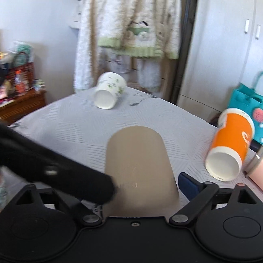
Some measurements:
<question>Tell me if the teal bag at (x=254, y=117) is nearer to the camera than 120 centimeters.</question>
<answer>Yes.</answer>
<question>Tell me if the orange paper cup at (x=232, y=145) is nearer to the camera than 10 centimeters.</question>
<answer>No.</answer>
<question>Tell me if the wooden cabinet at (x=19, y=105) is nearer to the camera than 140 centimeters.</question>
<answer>Yes.</answer>
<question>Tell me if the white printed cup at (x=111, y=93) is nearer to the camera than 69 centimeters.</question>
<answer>Yes.</answer>
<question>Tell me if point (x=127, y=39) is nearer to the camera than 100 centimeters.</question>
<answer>Yes.</answer>
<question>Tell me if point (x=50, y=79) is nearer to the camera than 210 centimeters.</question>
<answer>Yes.</answer>
